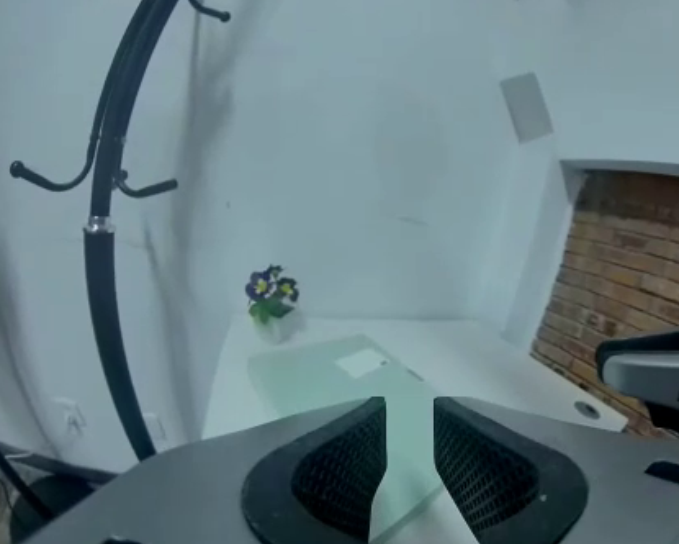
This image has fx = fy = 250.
What distance is the spot at pixel 226,258 from the camera at in cm?
57.9
What distance is the spot at pixel 365,117 from the camera at in cm?
56.7
Tell me how far into the scene the spot at pixel 442,149 sits, measured from the camera. I need it in cm.
63.4
Checking: how far is the spot at pixel 468,359 from my camera right now in cm?
53.8
How far back from the lens is the spot at pixel 244,192 in cm?
55.4
Along the viewing direction, how far away is the spot at pixel 233,82 in cm?
48.1
The spot at pixel 580,276 is how far from the camera in cm?
59.4
